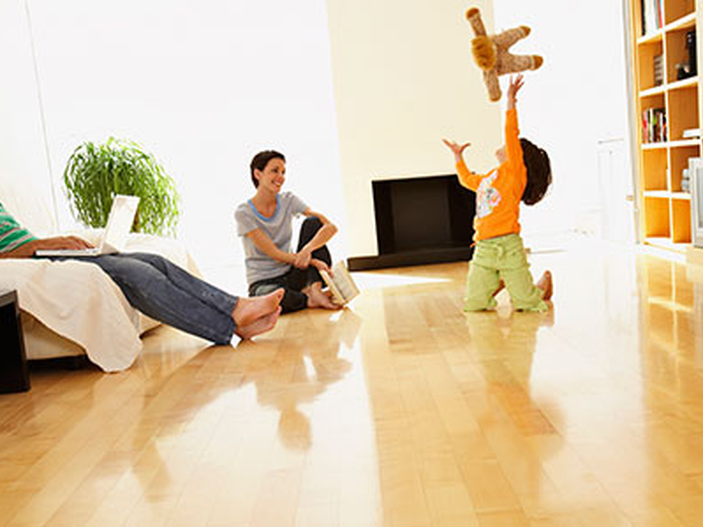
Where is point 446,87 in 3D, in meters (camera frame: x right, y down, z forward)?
(0.65, -1.20, 5.81)

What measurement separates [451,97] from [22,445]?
4.14m

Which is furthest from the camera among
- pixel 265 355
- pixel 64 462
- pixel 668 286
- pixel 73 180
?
pixel 73 180

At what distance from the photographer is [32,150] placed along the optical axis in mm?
5142

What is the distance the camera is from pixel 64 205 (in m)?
5.69

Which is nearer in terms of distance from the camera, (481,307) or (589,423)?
(589,423)

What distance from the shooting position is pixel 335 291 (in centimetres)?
423

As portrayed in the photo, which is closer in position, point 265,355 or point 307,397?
point 307,397

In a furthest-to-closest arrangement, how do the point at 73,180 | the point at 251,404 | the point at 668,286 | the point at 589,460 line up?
1. the point at 73,180
2. the point at 668,286
3. the point at 251,404
4. the point at 589,460

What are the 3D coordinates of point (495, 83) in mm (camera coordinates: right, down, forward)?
(651, -809, 3845)

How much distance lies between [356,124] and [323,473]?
4187 mm

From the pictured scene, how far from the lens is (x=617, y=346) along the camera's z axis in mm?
2857

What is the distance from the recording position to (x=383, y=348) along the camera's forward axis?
10.4 ft

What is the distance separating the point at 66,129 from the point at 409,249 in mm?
2730

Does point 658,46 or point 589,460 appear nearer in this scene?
point 589,460

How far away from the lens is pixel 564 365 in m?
2.65

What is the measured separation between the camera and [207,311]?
347 cm

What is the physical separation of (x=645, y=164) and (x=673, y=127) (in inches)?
17.7

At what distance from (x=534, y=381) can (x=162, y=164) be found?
14.5ft

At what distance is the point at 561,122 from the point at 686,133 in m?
1.75

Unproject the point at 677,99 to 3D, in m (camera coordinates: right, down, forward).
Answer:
(2.04, -1.02, 5.30)

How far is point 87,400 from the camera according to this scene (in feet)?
9.12

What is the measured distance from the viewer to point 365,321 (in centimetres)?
382
